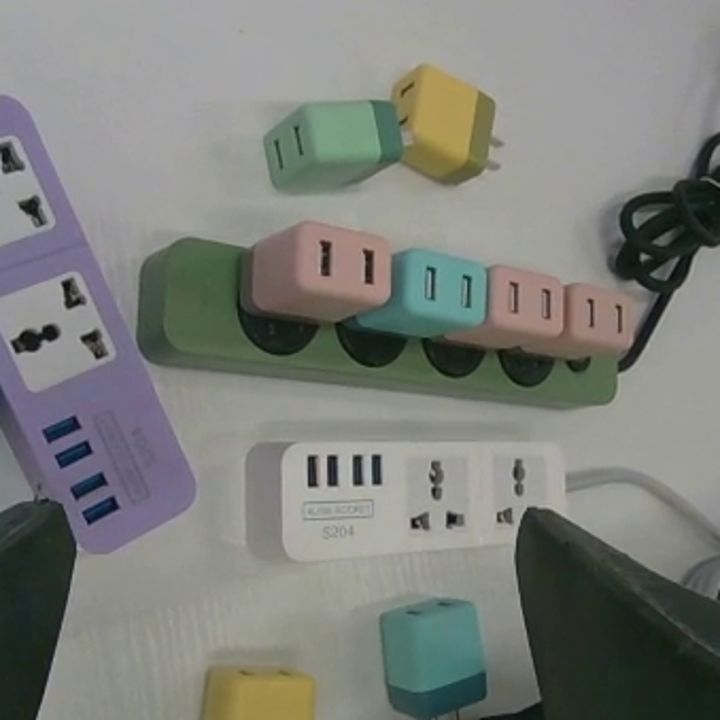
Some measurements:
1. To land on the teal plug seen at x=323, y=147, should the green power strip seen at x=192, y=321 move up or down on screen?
up
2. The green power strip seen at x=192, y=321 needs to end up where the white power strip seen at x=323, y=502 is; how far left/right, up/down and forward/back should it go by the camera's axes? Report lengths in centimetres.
right 4.9, down 7.0, forward 2.4
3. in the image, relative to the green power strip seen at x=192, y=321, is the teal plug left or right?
right
